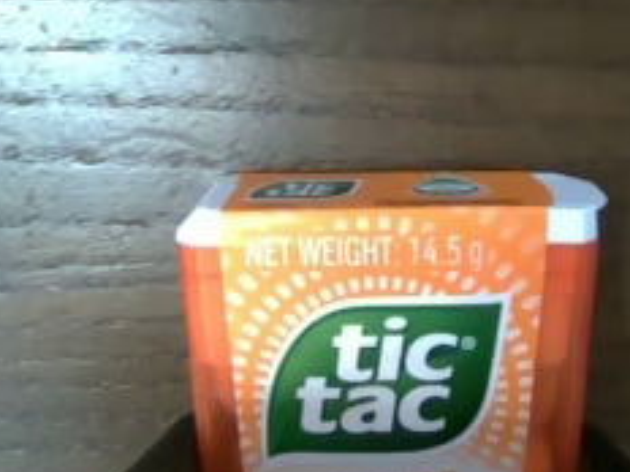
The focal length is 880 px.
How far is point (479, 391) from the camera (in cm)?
7.5
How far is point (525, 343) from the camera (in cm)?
7.5
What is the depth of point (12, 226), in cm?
9.4
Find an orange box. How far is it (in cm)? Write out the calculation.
Position in the image: (386, 286)
Edges: (196, 405), (582, 405)
Size in pixels = 582 − 196 = 386 px
True size ≈ 3.3 cm
Distance from the camera = focal length × true size ÷ size in pixels = 880 × 3.3 ÷ 386 = 7.5 cm
